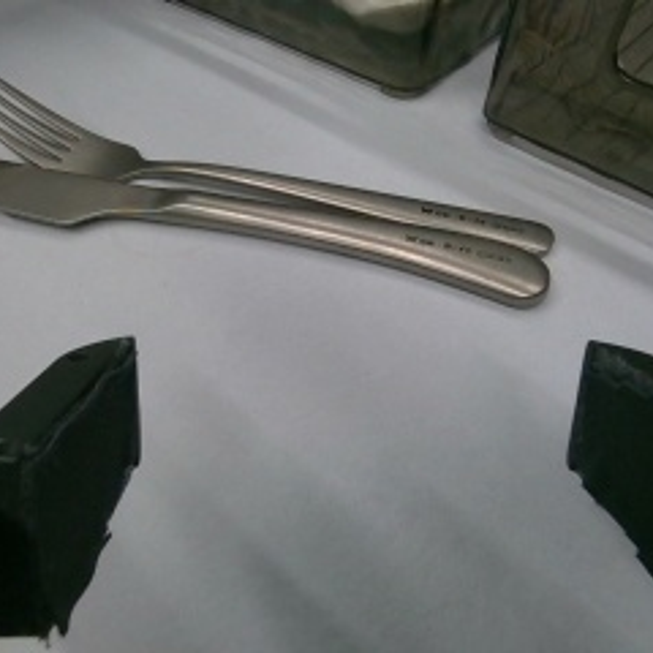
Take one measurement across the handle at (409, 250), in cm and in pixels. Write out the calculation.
Actual span ~ 11.0 cm
Edges: (170, 193), (548, 284)
Apparent span = sqrt((548 - 170)**2 + (284 - 193)**2) = 389 px
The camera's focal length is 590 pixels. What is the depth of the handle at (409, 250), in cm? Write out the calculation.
Depth = focal length * actual span / apparent span = 590 * 11.0 / 389 = 16.7 cm
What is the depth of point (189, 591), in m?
0.115
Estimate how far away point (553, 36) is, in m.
0.165
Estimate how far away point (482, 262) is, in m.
0.158
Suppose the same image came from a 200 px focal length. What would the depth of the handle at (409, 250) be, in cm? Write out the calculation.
Depth = focal length * actual span / apparent span = 200 * 11.0 / 389 = 5.7 cm
